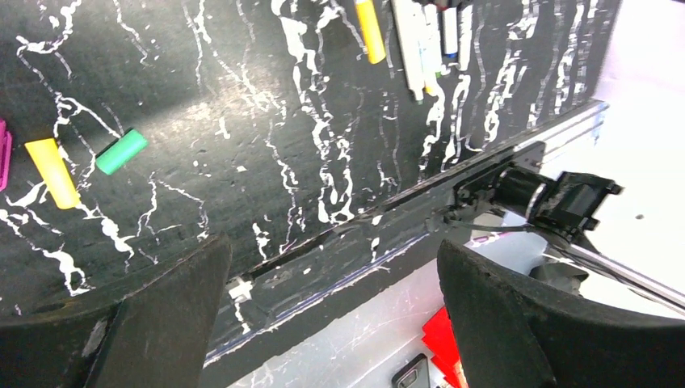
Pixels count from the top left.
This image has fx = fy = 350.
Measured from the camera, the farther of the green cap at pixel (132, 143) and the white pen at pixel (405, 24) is the white pen.
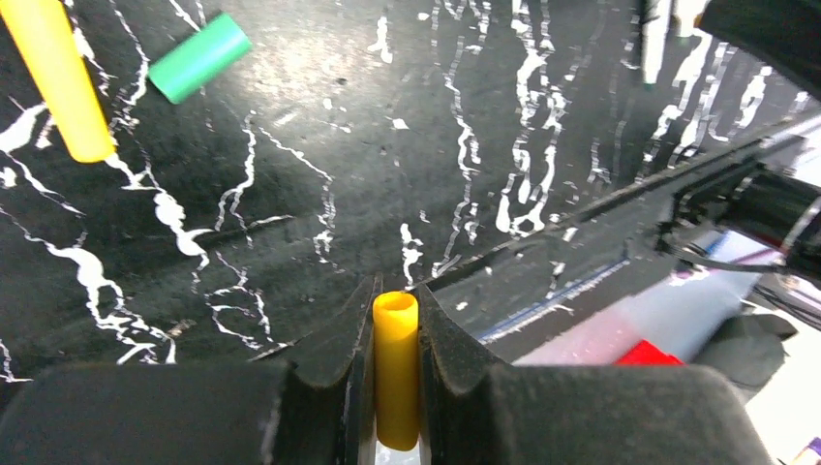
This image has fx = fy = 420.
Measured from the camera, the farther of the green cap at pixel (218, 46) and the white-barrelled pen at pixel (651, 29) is the white-barrelled pen.
